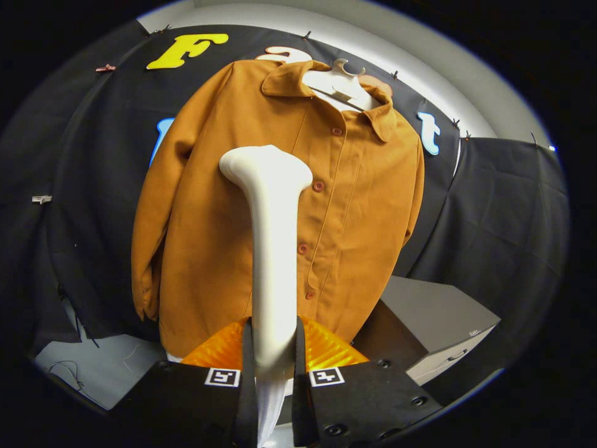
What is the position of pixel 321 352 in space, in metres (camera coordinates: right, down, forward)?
(0.014, 0.076, 0.086)

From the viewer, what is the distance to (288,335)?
4.22 inches

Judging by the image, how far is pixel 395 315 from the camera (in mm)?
270

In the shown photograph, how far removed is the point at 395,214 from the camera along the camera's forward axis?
306mm

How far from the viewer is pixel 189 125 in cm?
20.6

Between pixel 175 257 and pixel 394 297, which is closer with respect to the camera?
pixel 175 257

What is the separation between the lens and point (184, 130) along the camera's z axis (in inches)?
7.96

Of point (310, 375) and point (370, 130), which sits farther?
point (370, 130)

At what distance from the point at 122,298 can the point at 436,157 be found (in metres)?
1.68

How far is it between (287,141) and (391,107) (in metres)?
0.21

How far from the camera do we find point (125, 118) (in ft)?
1.31

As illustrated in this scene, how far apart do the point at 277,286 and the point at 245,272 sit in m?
0.15

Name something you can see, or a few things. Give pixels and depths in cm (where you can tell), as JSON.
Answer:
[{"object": "white hanger", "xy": [341, 87]}, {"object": "orange shirt", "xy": [222, 211], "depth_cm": 23.5}, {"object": "white garment steamer", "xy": [270, 249], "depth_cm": 12.9}]

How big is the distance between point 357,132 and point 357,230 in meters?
0.17

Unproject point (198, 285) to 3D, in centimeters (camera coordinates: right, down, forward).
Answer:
(-13.2, 9.5, 23.7)

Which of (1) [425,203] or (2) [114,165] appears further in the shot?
(1) [425,203]

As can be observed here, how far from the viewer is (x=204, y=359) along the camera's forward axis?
0.07 metres

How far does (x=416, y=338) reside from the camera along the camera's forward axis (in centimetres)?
20.5
